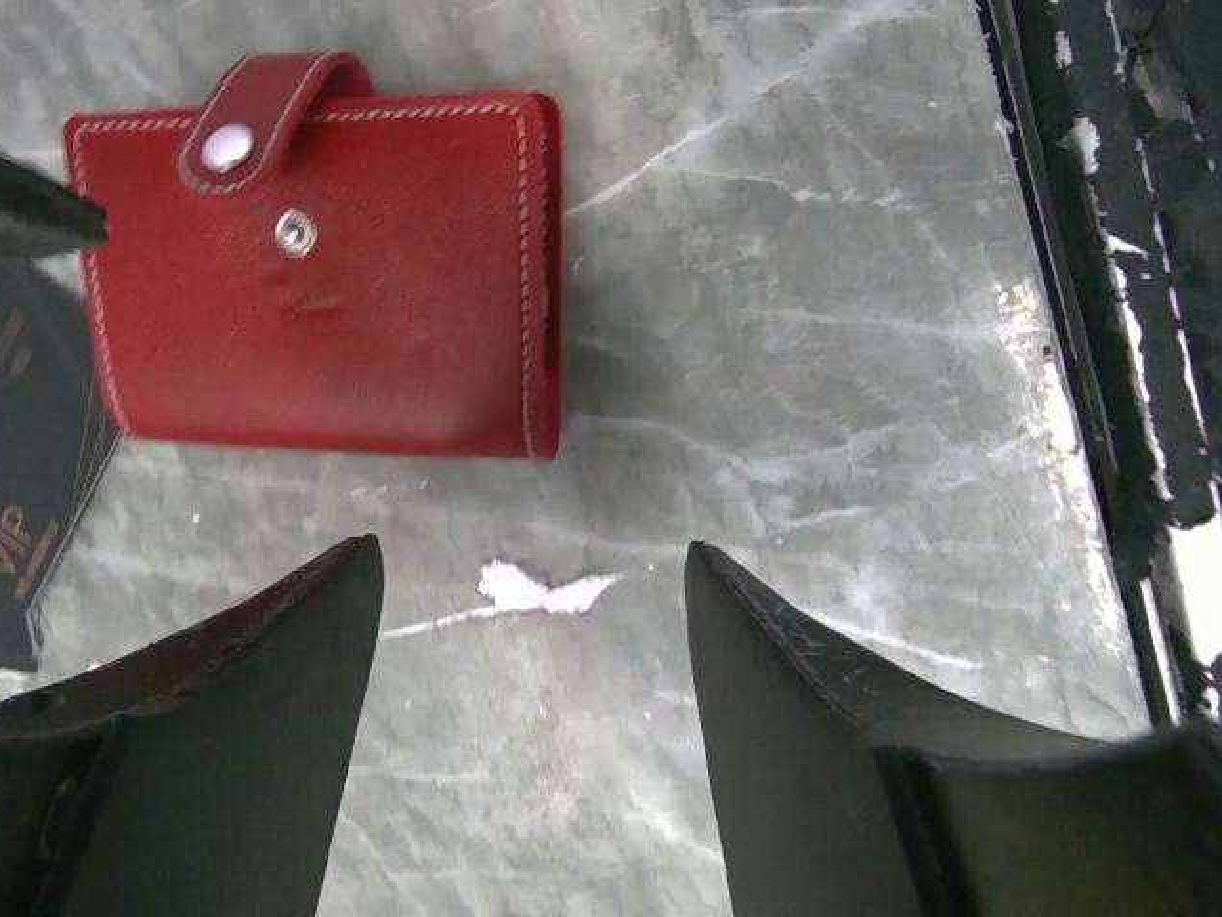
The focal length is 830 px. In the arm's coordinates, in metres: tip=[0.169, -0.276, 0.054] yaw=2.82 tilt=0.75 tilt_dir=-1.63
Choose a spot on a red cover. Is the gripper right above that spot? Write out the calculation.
Red cover: pixel (373, 342)
Spot straight below the gripper: (584, 507)
Error right in the picture ≈ -0.041 m
Error up in the picture ≈ 0.038 m
Picture right, in the arm's axes = (cos(yaw), sin(yaw)) = (cos(2.82), sin(2.82)) = (-0.949, 0.316)
Picture up, in the arm's axes = (-sin(yaw), cos(yaw)) = (-0.316, -0.949)
Move = error right × picture right + error up × picture up = -0.041 × (-0.949, 0.316) + 0.038 × (-0.316, -0.949) = (0.027, -0.049) m
Target = tip + move = (0.169, -0.276) + (0.027, -0.049) = (0.196, -0.325) m
Length of the move = √(0.027² + (-0.049)²) = 0.056 m
Lined up (within 0.02 m)? 0.056 ≥ 0.02, so no
